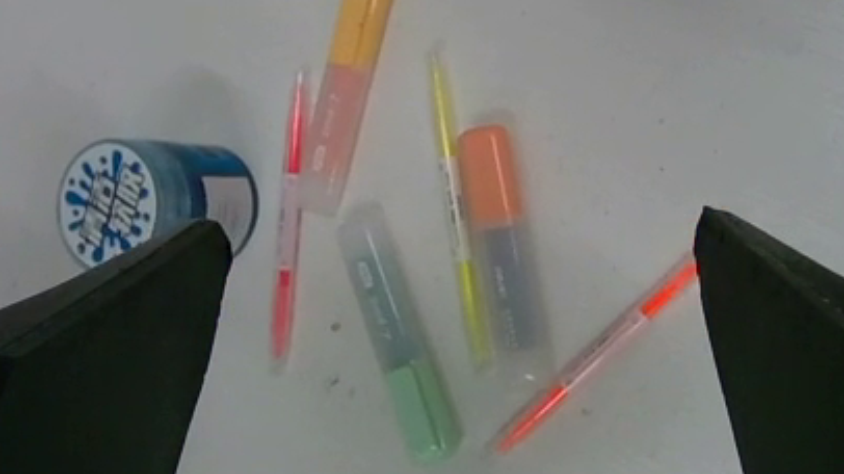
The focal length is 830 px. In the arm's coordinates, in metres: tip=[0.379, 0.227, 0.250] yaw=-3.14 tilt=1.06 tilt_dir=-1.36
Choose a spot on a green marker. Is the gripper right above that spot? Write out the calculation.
Green marker: at (427, 418)
Spot straight below the gripper: (654, 243)
Error right in the image: about -0.104 m
Error up in the image: about -0.077 m
Image right, in the arm's axes = (cos(yaw), sin(yaw)) = (cos(-3.14), sin(-3.14)) = (-1.000, -0.002)
Image up, in the arm's axes = (-sin(yaw), cos(yaw)) = (0.002, -1.000)
Move = error right * image right + error up * image up = -0.104 * (-1.000, -0.002) + (-0.077) * (0.002, -1.000) = (0.104, 0.077) m
Goal = tip + move = (0.379, 0.227) + (0.104, 0.077) = (0.483, 0.304) m
Distance to move = sqrt(0.104^2 + 0.077^2) = 0.129 m
Lined up (within 0.02 m)? 0.129 >= 0.02, so no
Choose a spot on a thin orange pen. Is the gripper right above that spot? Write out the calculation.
Thin orange pen: at (666, 290)
Spot straight below the gripper: (654, 243)
Error right in the image: about 0.004 m
Error up in the image: about -0.019 m
Image right, in the arm's axes = (cos(yaw), sin(yaw)) = (cos(-3.14), sin(-3.14)) = (-1.000, -0.002)
Image up, in the arm's axes = (-sin(yaw), cos(yaw)) = (0.002, -1.000)
Move = error right * image right + error up * image up = 0.004 * (-1.000, -0.002) + (-0.019) * (0.002, -1.000) = (-0.004, 0.019) m
Goal = tip + move = (0.379, 0.227) + (-0.004, 0.019) = (0.375, 0.246) m
Distance to move = sqrt((-0.004)^2 + 0.019^2) = 0.019 m
Lined up (within 0.02 m)? 0.019 < 0.02, so yes
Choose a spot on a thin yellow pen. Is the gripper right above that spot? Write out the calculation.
Thin yellow pen: at (445, 121)
Spot straight below the gripper: (654, 243)
Error right in the image: about -0.095 m
Error up in the image: about 0.058 m
Image right, in the arm's axes = (cos(yaw), sin(yaw)) = (cos(-3.14), sin(-3.14)) = (-1.000, -0.002)
Image up, in the arm's axes = (-sin(yaw), cos(yaw)) = (0.002, -1.000)
Move = error right * image right + error up * image up = -0.095 * (-1.000, -0.002) + 0.058 * (0.002, -1.000) = (0.095, -0.058) m
Goal = tip + move = (0.379, 0.227) + (0.095, -0.058) = (0.474, 0.169) m
Distance to move = sqrt(0.095^2 + (-0.058)^2) = 0.111 m
Lined up (within 0.02 m)? 0.111 >= 0.02, so no
